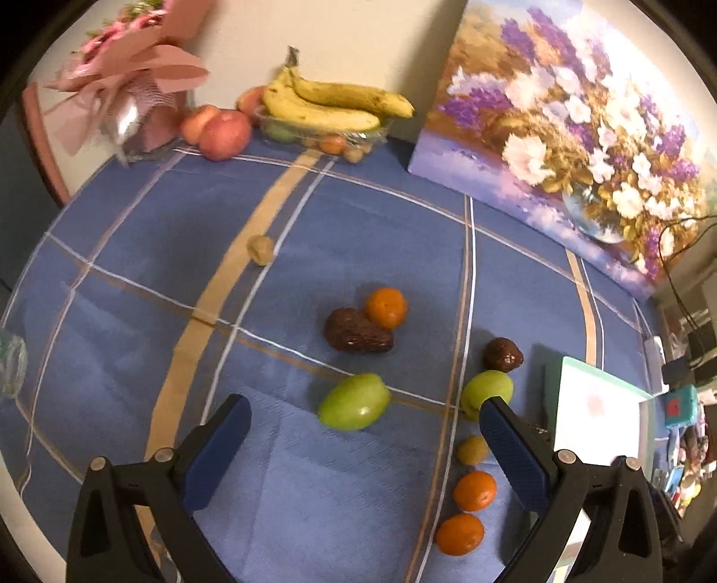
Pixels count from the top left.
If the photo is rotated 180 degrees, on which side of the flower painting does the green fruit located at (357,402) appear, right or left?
Right.

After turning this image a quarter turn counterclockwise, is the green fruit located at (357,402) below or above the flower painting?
Below.

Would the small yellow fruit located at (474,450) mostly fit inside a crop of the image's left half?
No.

